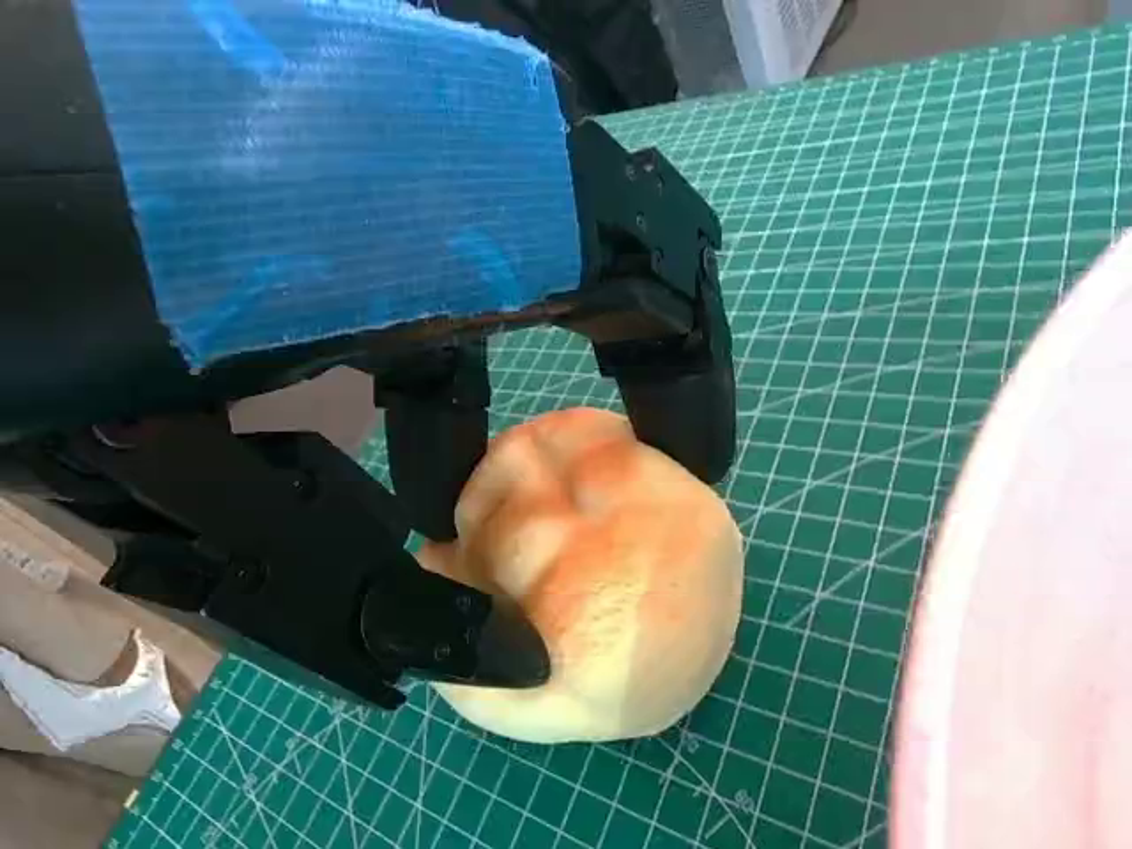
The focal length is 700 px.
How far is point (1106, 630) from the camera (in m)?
0.074
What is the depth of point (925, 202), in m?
0.217
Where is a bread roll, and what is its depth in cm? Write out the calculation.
Pixel: (584, 526)
Opposite edges: (491, 731), (670, 458)
Span in the image = √((670 - 491)² + (731 - 458)²) = 326 px
True span ≈ 6.2 cm
Distance = focal length · true span / span in the image = 700 · 6.2 / 326 = 13.3 cm
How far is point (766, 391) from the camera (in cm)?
20.0
